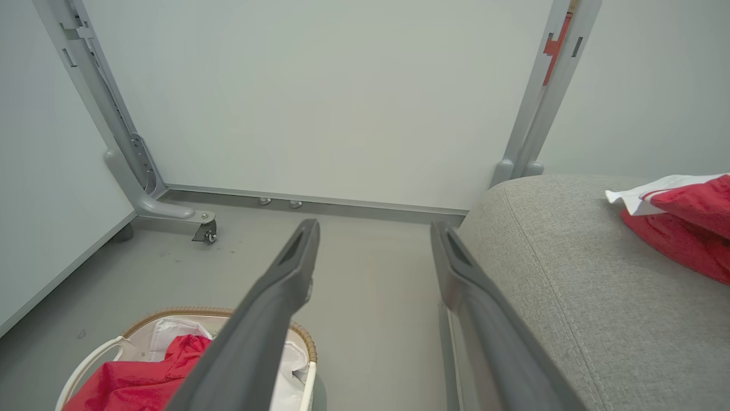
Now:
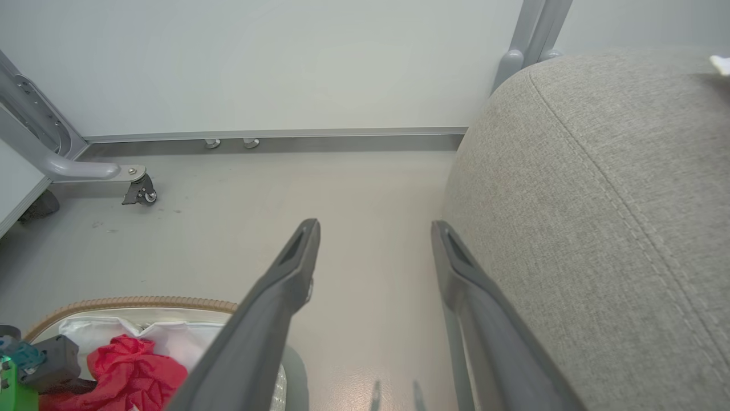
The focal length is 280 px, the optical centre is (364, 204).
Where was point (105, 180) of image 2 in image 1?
[181, 219]
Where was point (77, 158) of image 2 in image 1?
[158, 199]
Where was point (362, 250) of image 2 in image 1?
[379, 301]
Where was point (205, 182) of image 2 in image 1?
[255, 231]
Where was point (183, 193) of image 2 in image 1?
[237, 237]
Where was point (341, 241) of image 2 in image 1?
[362, 292]
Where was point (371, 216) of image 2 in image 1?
[388, 274]
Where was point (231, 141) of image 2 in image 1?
[279, 201]
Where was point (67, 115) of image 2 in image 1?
[159, 166]
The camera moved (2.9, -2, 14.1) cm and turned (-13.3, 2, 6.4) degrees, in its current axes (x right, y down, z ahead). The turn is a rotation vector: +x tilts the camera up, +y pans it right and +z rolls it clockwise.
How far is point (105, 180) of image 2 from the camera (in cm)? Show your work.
In image 1: (181, 219)
Lens distortion: too large to triangulate
Depth by eye ≈ 54.4 cm
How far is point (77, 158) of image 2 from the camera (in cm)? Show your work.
In image 1: (158, 199)
Lens distortion: too large to triangulate
Depth by eye ≈ 62.8 cm
